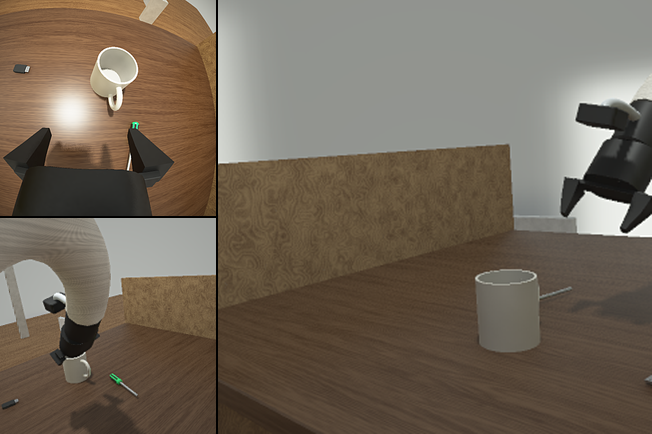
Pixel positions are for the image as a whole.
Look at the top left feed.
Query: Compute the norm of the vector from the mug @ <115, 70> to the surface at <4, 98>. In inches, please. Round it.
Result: That's roughly 10 inches.
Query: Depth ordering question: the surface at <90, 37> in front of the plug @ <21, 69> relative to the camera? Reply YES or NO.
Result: NO
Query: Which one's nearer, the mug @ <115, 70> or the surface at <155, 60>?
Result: The mug @ <115, 70>, by the look of it.
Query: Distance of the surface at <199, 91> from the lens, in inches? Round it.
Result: The depth is 15 inches.
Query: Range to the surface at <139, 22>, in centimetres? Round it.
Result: The surface at <139, 22> sits about 36 centimetres away.
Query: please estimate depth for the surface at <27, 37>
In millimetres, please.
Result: It's roughly 240 millimetres from the lens.
